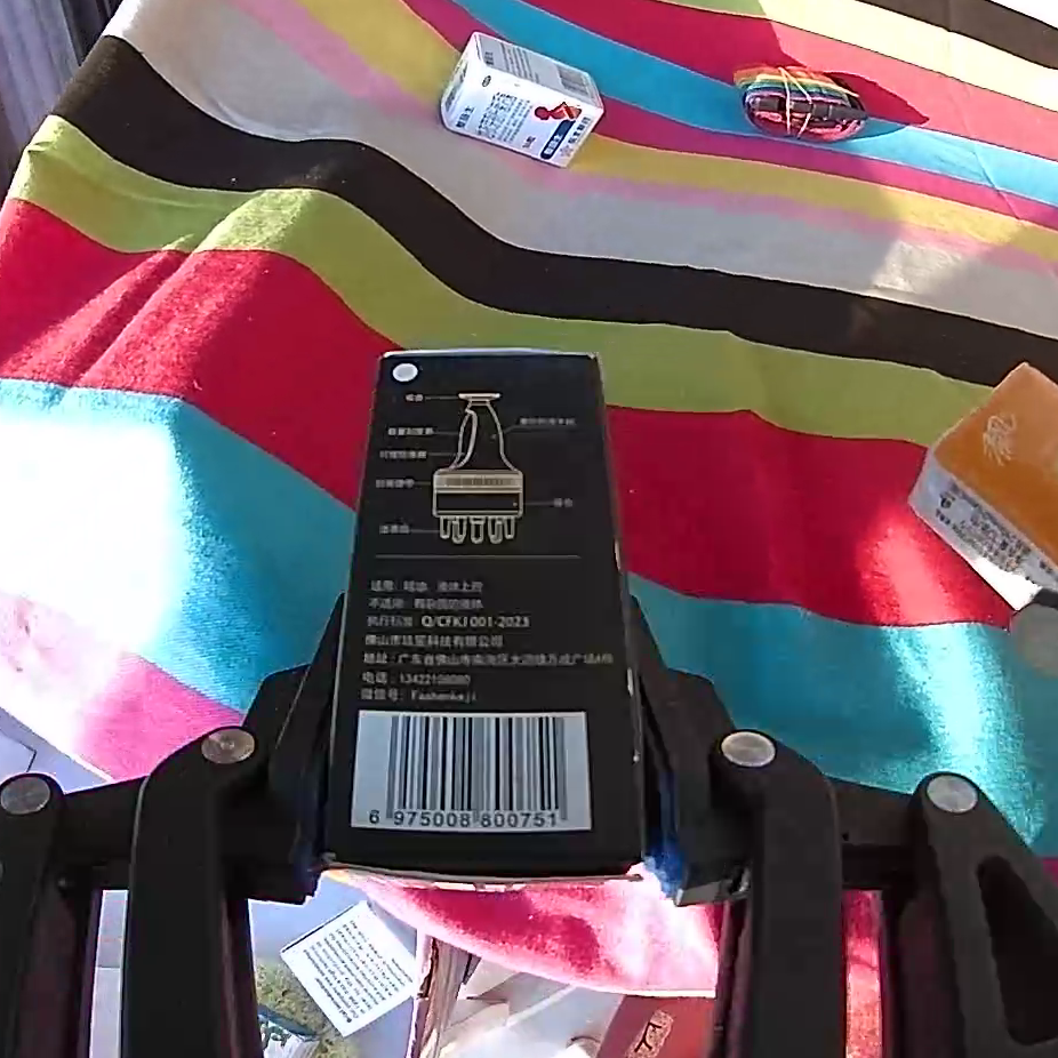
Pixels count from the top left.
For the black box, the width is 3.8 cm.
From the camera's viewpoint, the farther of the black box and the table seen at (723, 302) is the table.
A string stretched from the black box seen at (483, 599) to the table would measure 20.4 cm.
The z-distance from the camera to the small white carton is 30.8 cm.
